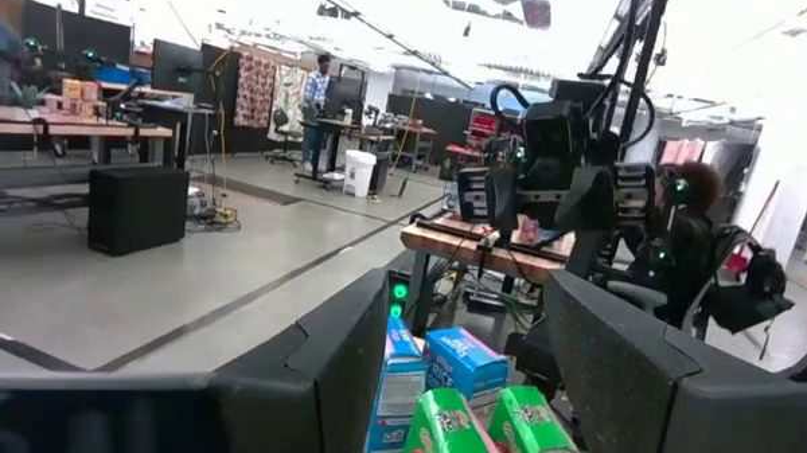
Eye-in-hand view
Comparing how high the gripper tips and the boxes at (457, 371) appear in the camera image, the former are higher.
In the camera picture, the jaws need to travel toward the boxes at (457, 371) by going down.
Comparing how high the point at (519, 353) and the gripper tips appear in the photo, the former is lower.
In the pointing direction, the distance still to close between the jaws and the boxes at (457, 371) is 20.5cm.
